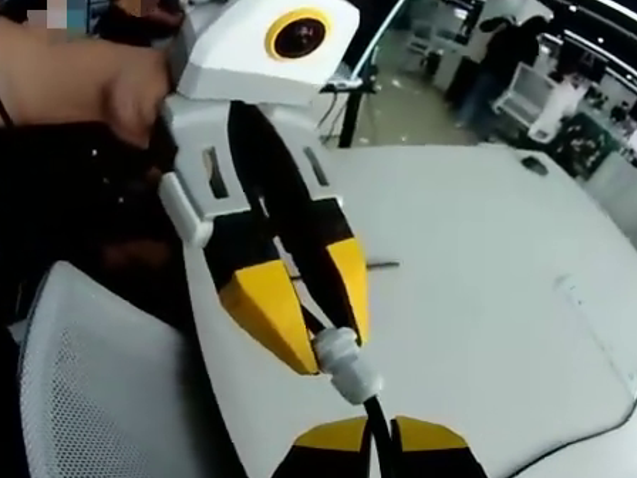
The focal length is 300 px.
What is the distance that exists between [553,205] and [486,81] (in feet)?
9.604

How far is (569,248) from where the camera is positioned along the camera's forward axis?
1.659 ft

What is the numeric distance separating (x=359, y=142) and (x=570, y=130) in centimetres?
193.1

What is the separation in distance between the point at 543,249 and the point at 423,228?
0.926 feet

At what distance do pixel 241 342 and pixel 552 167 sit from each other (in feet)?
3.643

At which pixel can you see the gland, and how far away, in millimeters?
(347, 363), 106 millimeters

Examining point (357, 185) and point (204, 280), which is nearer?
point (204, 280)

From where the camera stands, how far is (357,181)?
1.771 feet

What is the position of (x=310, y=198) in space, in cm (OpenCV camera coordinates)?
(-0.4, -1.9, 14.0)

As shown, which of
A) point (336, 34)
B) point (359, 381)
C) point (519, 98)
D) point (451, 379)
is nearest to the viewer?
point (359, 381)

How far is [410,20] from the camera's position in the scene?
3.828 metres

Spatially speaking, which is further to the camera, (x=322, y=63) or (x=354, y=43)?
(x=354, y=43)

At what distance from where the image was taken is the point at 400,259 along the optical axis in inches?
16.58

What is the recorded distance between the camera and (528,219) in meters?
0.549

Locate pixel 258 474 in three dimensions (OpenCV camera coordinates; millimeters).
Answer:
(-69, 217, 217)

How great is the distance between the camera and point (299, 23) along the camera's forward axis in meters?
0.107

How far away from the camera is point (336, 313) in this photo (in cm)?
13.4

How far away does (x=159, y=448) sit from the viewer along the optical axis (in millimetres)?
209

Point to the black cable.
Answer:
(387,471)
